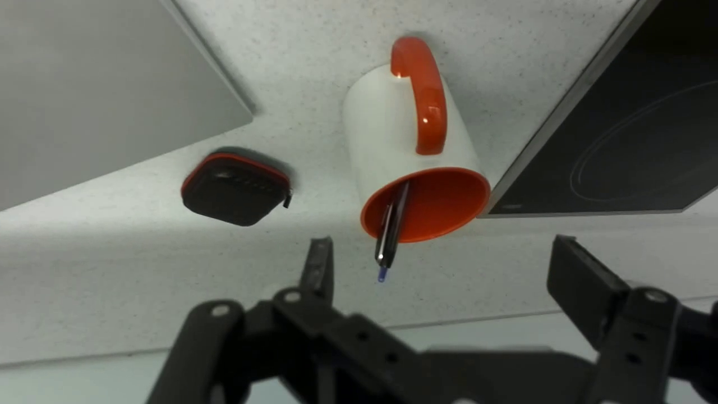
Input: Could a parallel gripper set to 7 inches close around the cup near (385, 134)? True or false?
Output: true
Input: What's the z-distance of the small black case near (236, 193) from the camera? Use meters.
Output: 0.325 meters
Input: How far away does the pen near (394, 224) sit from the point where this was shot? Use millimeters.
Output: 272 millimeters
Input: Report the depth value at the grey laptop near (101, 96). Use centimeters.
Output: 24.5 centimeters
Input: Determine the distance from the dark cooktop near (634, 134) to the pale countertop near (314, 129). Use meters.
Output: 0.298 meters
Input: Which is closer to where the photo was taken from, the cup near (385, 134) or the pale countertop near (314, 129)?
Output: the cup
